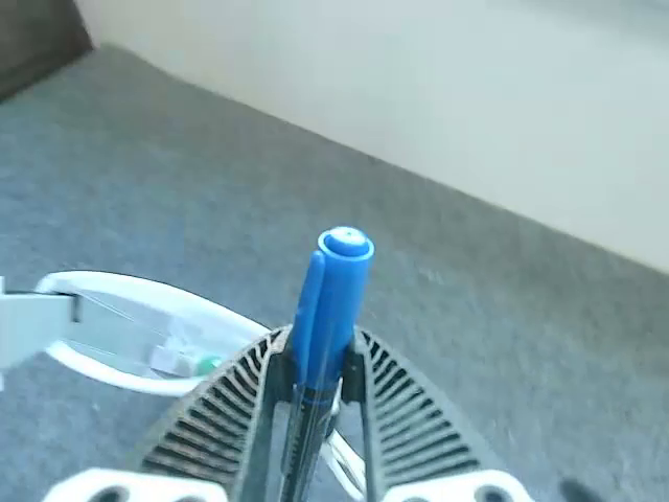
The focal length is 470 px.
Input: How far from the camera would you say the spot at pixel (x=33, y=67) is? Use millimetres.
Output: 667 mm
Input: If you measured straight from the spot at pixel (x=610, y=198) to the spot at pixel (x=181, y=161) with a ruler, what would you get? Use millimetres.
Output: 466 mm
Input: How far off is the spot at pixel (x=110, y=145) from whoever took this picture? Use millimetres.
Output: 573 mm
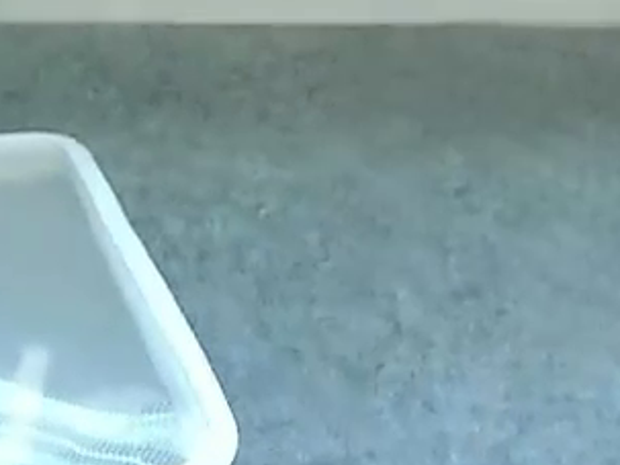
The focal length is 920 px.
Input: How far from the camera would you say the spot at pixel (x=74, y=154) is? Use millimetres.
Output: 419 mm
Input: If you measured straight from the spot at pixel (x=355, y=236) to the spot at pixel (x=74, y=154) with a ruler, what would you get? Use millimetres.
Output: 134 mm
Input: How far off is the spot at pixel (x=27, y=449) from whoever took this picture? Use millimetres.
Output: 299 mm
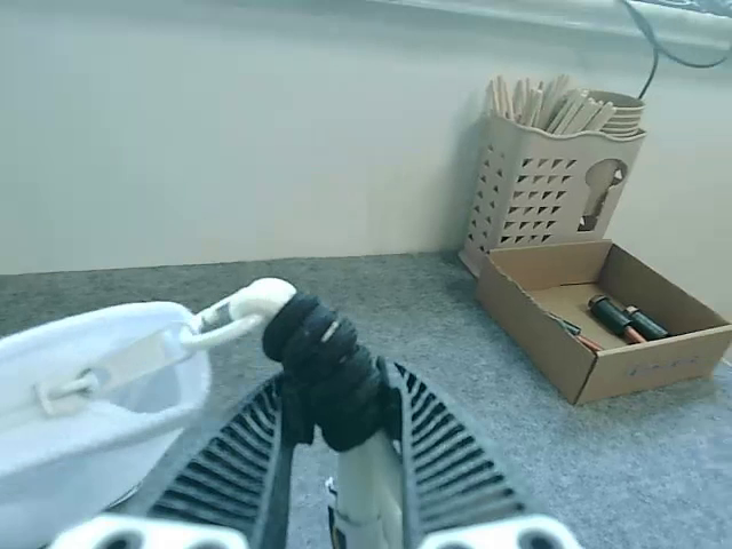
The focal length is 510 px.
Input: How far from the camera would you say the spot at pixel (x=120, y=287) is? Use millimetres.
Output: 451 mm
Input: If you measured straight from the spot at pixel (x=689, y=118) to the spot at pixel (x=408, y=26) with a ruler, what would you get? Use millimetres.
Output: 349 mm
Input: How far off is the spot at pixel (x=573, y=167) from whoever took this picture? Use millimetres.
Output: 486 mm
